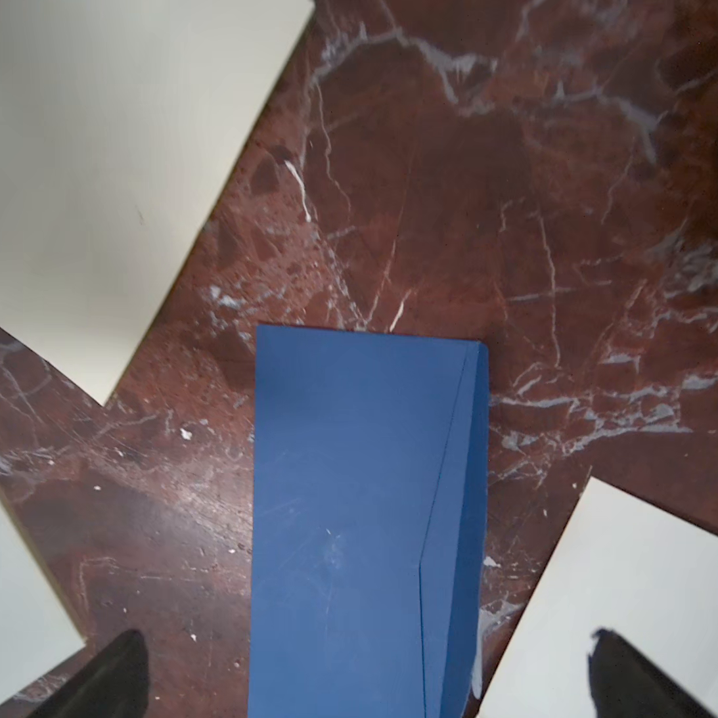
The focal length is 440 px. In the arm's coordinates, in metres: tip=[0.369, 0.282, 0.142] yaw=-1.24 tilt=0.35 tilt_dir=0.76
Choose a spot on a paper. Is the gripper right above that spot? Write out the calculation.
Paper: pixel (369, 425)
Spot straight below the gripper: (408, 465)
Error right in the image ≈ -0.020 m
Error up in the image ≈ 0.019 m
Image right, in the arm's axes = (cos(yaw), sin(yaw)) = (cos(-1.24), sin(-1.24)) = (0.325, -0.946)
Image up, in the arm's axes = (-sin(yaw), cos(yaw)) = (0.946, 0.325)
Move = error right × image right + error up × image up = -0.020 × (0.325, -0.946) + 0.019 × (0.946, 0.325) = (0.011, 0.025) m
New position = tip + move = (0.369, 0.282) + (0.011, 0.025) = (0.380, 0.307) m
Distance to move = √(0.011² + 0.025²) = 0.027 m
Lined up (within 0.02 m)? 0.027 ≥ 0.02, so no
